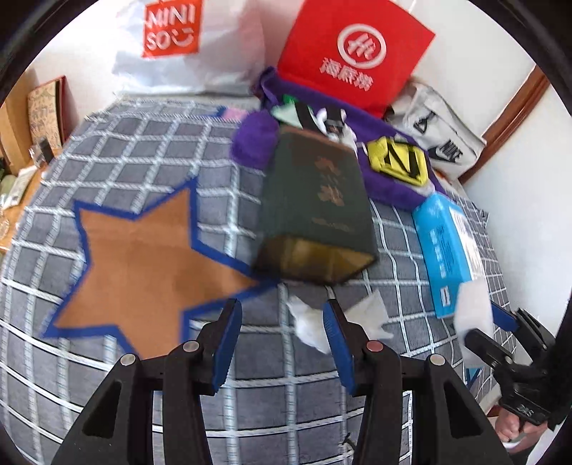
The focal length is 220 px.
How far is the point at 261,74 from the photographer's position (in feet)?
0.815

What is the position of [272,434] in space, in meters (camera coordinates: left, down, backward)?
(0.007, 0.130, -0.113)

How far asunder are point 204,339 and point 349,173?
0.510 feet

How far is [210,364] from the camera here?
6.9cm

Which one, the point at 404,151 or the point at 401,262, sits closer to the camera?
the point at 401,262

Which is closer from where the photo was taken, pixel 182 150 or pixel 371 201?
pixel 182 150

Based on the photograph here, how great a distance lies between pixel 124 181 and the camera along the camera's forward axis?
162 mm

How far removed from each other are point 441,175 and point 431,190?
23.3 centimetres

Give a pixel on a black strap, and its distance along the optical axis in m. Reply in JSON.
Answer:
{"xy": [303, 114], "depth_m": 0.266}

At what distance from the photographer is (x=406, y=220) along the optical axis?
269mm

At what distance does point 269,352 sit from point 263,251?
0.070 m

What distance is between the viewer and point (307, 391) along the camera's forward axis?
0.135m

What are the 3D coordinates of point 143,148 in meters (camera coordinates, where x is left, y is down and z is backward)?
(0.150, -0.108, -0.185)

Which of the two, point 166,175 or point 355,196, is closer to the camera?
point 355,196

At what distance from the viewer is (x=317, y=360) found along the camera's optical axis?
0.487 feet

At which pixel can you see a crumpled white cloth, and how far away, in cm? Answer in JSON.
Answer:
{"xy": [311, 321], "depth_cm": 14.5}

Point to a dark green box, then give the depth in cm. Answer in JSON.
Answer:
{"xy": [315, 203], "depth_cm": 13.5}

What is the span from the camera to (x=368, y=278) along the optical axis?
200mm

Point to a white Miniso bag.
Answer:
(178, 43)

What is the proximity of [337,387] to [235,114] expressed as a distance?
0.330m

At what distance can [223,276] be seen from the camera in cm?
15.8
